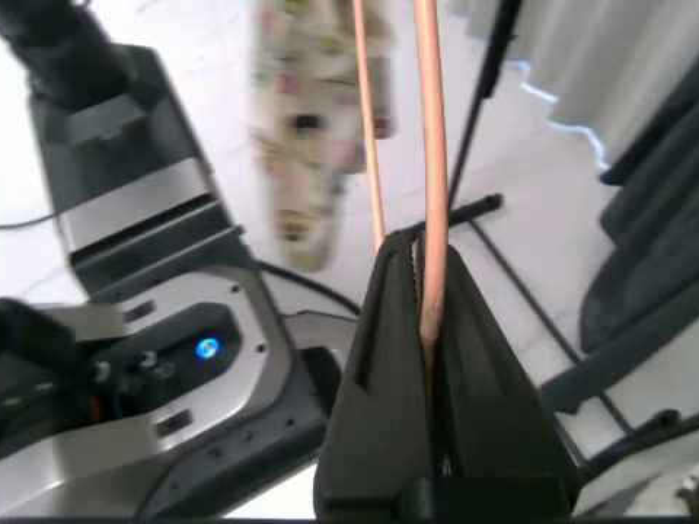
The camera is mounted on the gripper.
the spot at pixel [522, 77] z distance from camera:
170 cm.
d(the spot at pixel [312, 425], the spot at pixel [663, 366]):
114 cm.
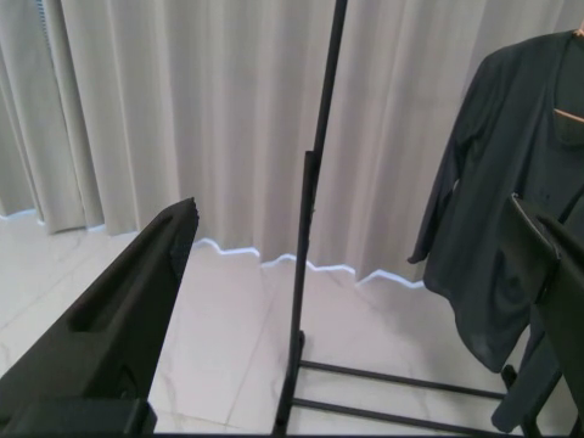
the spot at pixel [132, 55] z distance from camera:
139 cm.
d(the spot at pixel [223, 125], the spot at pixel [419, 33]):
75 cm.
